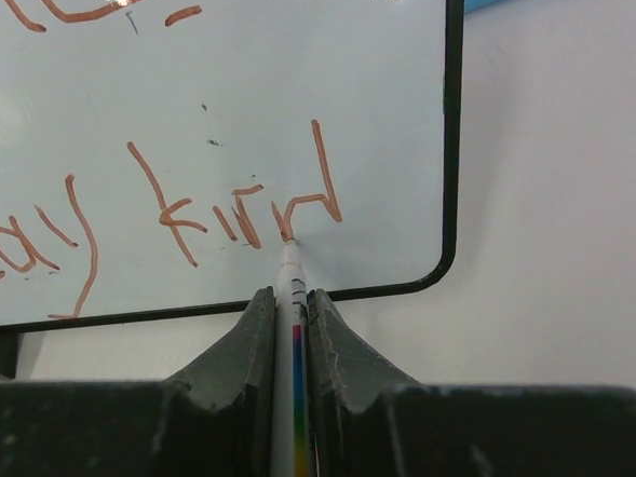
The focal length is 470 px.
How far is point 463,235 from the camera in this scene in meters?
0.254

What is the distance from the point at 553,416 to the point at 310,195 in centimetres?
15.4

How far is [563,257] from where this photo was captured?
24.7cm

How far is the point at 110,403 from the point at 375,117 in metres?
0.149

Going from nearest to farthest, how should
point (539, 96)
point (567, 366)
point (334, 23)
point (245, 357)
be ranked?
point (245, 357)
point (334, 23)
point (567, 366)
point (539, 96)

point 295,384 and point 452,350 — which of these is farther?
point 452,350

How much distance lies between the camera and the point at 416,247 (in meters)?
0.197

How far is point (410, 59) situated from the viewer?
6.14 inches

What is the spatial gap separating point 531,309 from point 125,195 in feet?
0.652

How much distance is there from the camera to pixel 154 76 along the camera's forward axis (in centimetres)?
15.8

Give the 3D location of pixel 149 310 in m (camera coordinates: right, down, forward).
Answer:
(-0.079, 0.034, 0.216)

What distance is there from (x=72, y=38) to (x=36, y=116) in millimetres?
34

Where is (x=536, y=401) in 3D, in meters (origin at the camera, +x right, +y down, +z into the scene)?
(0.016, 0.012, 0.034)

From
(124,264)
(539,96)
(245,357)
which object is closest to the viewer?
(245,357)

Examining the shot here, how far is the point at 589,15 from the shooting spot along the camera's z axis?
30.8 centimetres

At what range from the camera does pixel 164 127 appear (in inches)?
6.64

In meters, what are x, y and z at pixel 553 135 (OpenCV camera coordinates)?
(0.136, -0.060, 0.276)

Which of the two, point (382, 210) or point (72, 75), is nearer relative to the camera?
point (72, 75)

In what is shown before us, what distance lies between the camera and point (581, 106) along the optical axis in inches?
11.11

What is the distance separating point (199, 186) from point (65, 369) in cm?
13.5

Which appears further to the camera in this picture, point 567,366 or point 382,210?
point 567,366

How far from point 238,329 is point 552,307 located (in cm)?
18.9

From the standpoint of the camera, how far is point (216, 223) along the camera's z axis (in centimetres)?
19.1
